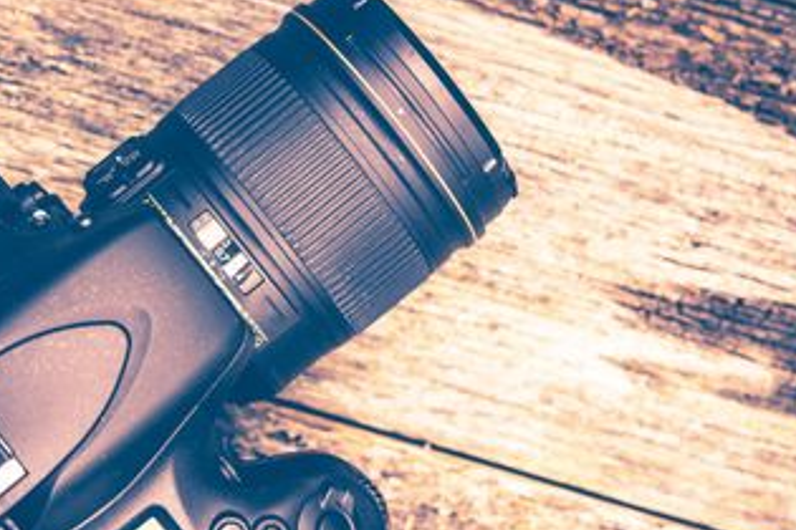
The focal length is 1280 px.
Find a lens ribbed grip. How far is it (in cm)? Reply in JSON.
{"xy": [307, 188], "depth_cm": 35.1}
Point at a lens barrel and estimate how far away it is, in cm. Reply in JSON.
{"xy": [347, 167], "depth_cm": 35.3}
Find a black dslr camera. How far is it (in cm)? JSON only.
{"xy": [152, 347], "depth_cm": 33.2}
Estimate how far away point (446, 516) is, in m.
0.423
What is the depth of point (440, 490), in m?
0.423
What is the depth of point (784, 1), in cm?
43.1
